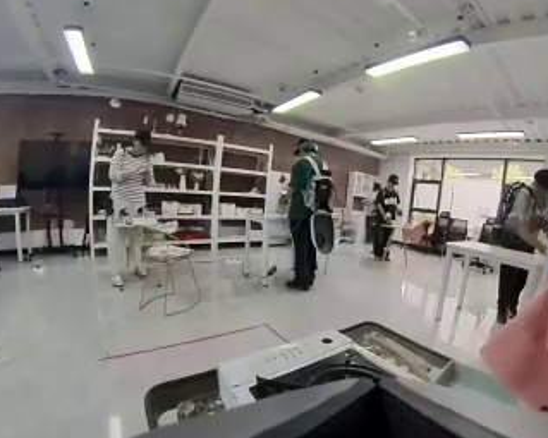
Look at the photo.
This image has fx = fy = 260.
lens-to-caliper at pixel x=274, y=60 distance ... Not in the image.
